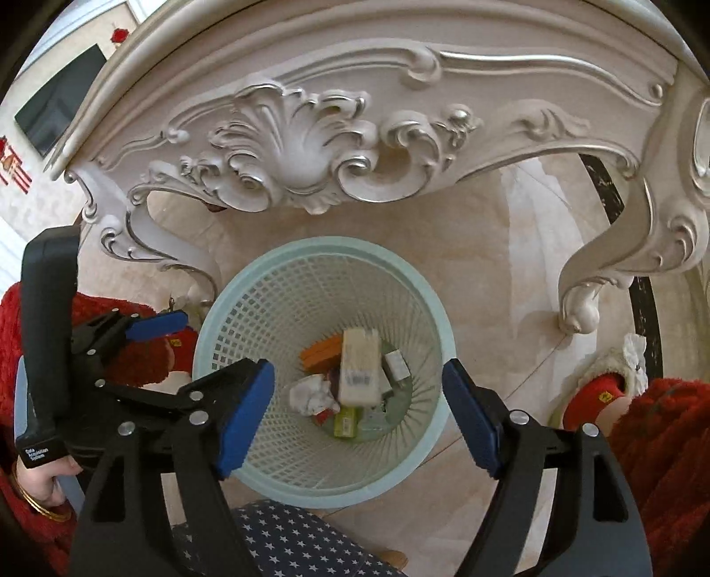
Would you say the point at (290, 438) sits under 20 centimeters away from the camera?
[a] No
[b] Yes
a
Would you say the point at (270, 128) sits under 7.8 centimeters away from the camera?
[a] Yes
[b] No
b
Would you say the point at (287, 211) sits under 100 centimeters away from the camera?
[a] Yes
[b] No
a
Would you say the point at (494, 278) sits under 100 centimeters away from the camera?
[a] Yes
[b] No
a
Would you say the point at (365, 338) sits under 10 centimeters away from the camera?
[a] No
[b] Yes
a
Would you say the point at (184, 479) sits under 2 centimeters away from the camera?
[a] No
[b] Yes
a
